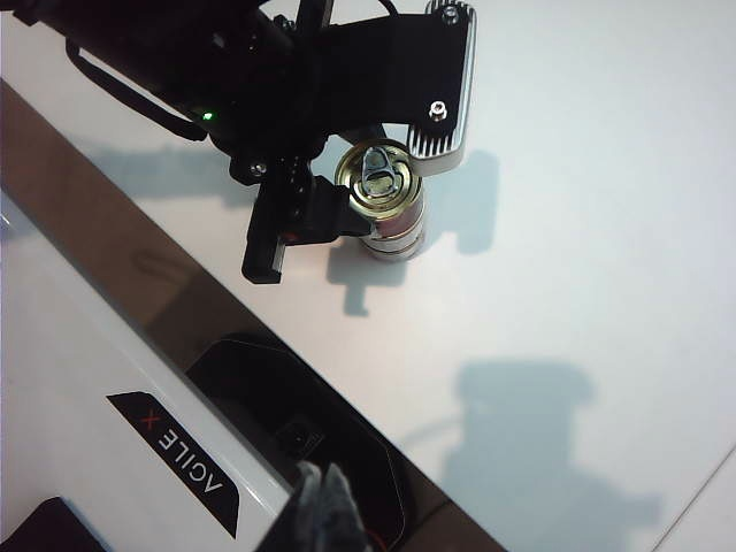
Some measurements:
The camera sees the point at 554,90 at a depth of 43 centimeters.
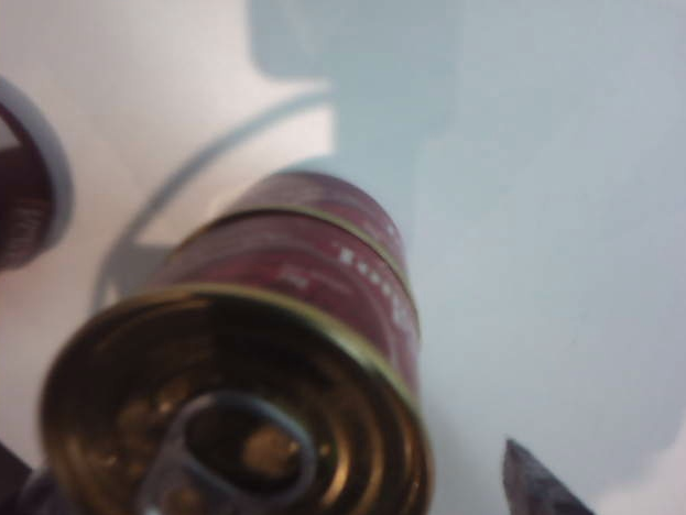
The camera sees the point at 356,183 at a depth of 13 centimeters.
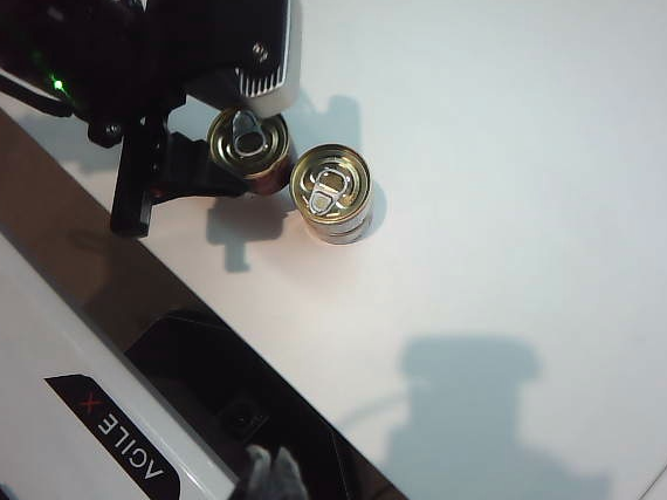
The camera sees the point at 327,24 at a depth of 45 centimeters.
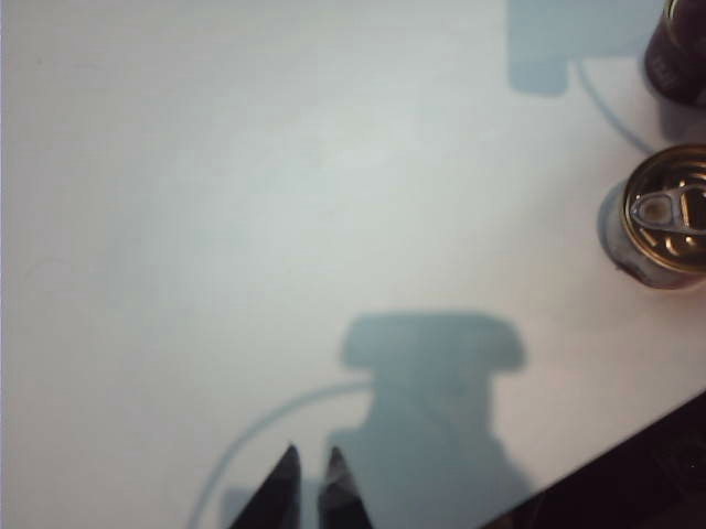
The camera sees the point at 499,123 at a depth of 26 centimeters.
